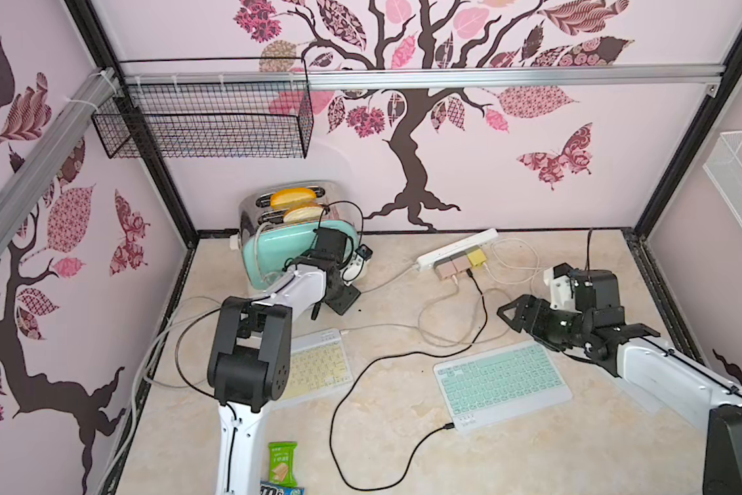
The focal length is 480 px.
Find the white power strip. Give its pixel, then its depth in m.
(425, 263), 1.130 m
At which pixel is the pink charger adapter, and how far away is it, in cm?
(447, 270), 113.1 cm
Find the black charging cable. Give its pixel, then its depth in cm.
(475, 283), 113.0 cm
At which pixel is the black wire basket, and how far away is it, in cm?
(246, 107), 95.7 cm
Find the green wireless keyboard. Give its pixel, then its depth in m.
(479, 389), 0.954 m
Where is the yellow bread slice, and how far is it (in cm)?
(289, 197), 102.5 cm
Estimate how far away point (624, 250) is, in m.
1.202
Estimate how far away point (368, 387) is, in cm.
95.9
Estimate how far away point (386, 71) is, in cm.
95.0
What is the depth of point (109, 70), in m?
0.883
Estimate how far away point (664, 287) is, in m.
1.180
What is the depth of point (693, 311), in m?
1.110
